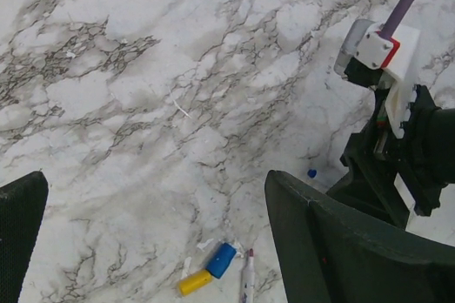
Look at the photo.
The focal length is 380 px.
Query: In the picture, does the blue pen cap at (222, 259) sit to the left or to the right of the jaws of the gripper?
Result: Right
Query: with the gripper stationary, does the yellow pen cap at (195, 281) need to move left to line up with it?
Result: Yes
